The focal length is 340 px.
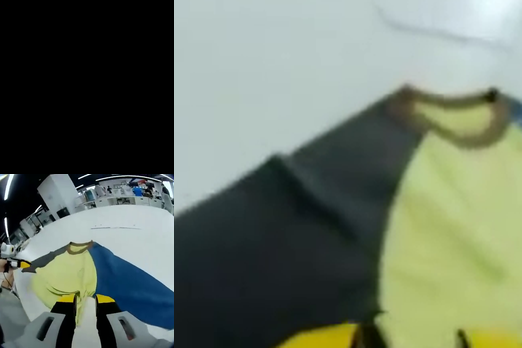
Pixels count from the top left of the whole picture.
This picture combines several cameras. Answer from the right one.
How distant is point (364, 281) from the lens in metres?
0.194

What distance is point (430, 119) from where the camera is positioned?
0.976 feet

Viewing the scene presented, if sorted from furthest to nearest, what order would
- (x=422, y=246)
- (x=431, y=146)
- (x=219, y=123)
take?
(x=431, y=146) → (x=219, y=123) → (x=422, y=246)

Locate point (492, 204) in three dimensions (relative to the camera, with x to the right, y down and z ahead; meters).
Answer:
(0.115, 0.025, 0.253)

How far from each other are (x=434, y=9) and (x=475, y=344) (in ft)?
1.733

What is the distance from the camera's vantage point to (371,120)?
0.278 metres

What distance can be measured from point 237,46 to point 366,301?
258mm

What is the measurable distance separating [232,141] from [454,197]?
0.170m

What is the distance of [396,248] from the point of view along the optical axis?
21.0 cm

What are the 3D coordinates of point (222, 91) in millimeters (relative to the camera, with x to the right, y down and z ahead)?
(-106, -68, 264)

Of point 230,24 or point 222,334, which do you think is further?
point 230,24

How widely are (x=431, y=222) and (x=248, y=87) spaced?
185mm

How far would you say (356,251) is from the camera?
20.5cm

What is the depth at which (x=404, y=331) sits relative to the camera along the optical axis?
16.5 centimetres

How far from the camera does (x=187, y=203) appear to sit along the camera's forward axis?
0.650 feet

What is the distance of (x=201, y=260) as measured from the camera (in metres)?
0.179

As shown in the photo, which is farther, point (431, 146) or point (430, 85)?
point (430, 85)
